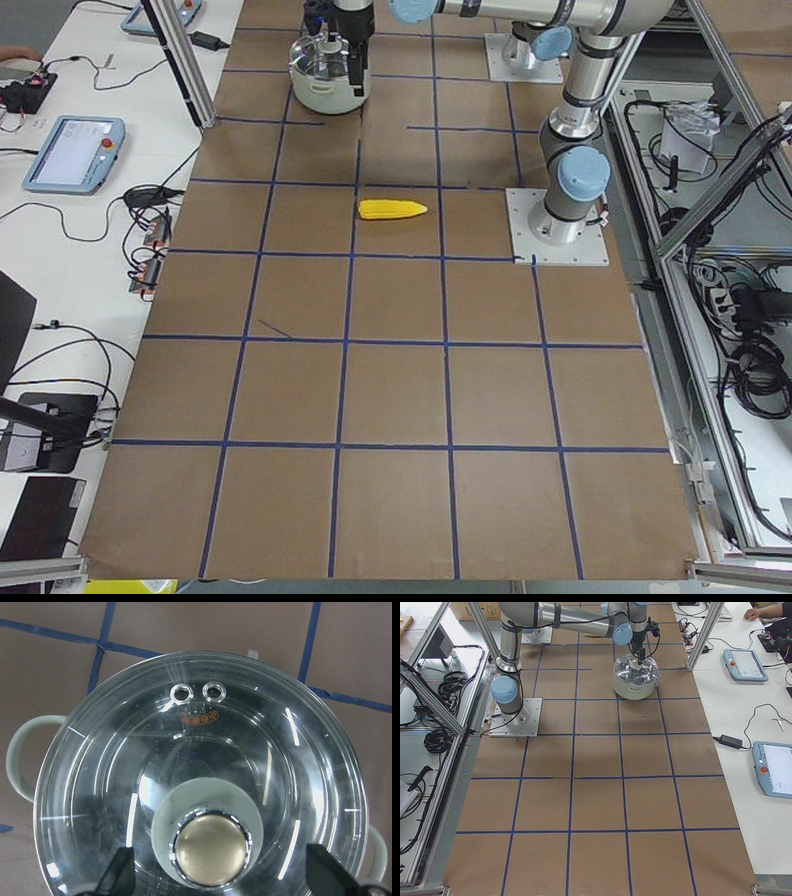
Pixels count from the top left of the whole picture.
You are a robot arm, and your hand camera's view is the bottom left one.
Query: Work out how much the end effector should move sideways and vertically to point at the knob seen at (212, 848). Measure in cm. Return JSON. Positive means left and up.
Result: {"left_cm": 0.4, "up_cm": 1.0}
